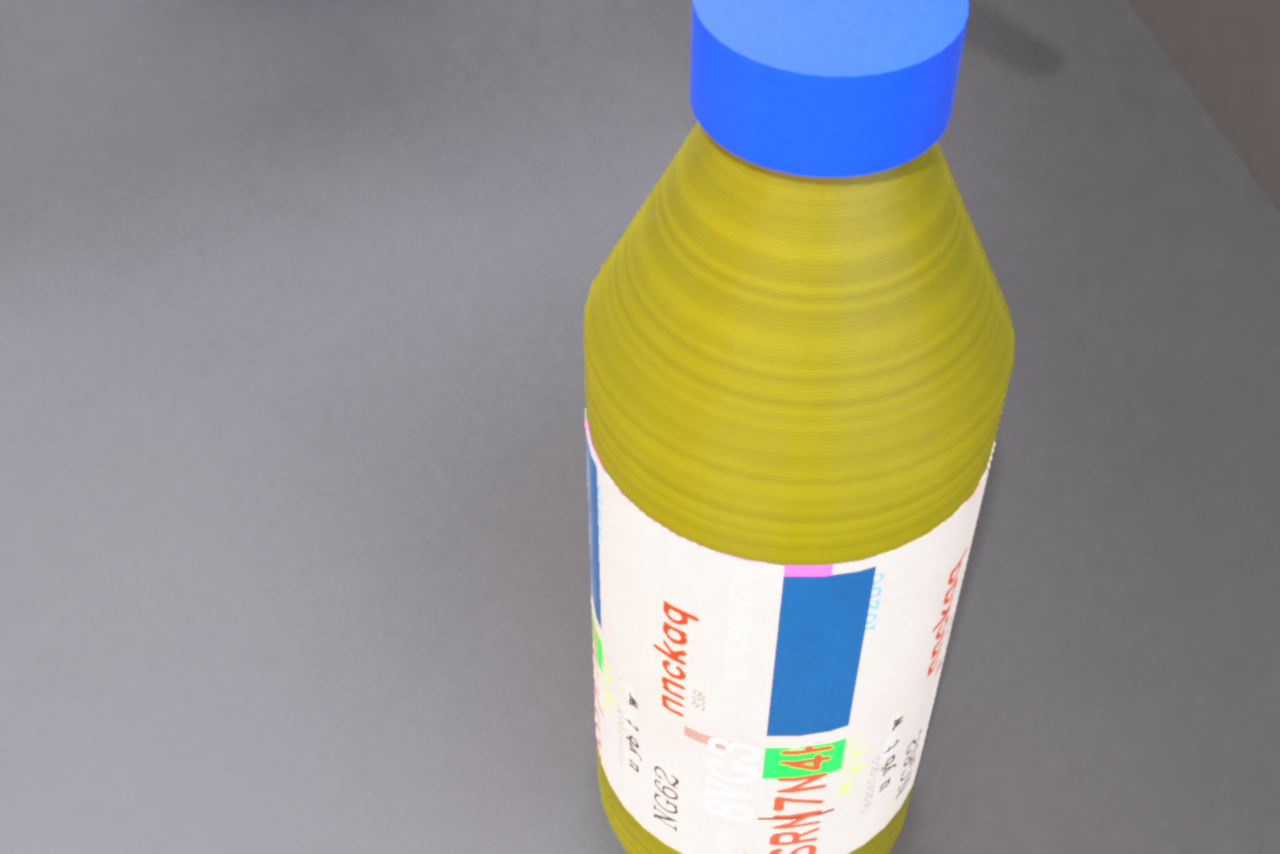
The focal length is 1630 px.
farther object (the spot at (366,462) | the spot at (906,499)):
The spot at (366,462).
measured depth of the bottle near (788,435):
19.2 cm.
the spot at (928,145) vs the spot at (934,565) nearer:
The spot at (928,145).
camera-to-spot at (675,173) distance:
19.5 cm.
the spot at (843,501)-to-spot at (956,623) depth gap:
12.0 cm.
